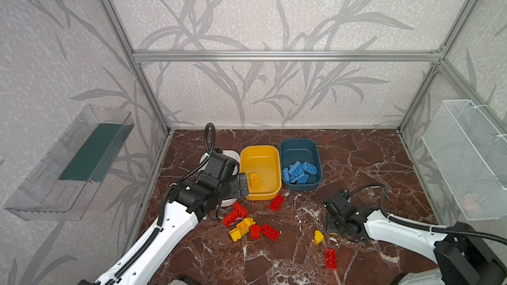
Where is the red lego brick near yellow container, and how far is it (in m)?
(279, 199), 0.961 m
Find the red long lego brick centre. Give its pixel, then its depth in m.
(266, 229), 0.889 m
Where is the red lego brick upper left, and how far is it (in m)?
(238, 211), 0.919 m
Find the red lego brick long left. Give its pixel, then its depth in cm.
(229, 219), 90.3 cm
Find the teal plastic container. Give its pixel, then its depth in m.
(292, 150), 1.132 m
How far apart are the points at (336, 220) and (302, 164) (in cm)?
29.2
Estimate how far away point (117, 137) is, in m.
0.711
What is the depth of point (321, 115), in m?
1.225
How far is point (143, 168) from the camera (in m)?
1.086
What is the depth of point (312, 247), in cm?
86.6
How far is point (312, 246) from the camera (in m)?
0.866
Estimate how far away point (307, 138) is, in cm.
118.0
